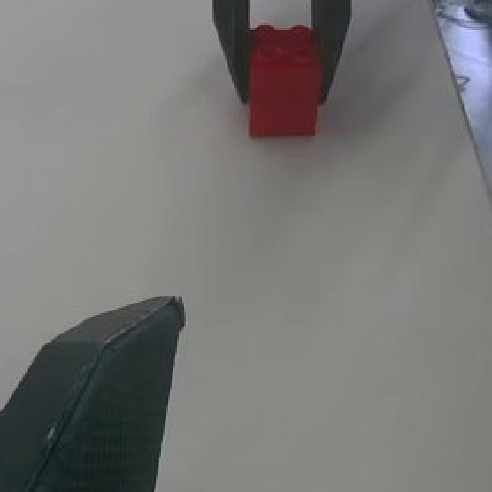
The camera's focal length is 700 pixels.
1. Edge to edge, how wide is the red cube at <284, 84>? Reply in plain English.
The width across the red cube at <284, 84> works out to 0.030 meters.
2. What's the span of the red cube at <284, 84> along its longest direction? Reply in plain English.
In real life, the red cube at <284, 84> is about 0.047 meters long.
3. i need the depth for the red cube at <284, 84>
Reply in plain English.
The red cube at <284, 84> has a depth from the camera of 0.296 meters.
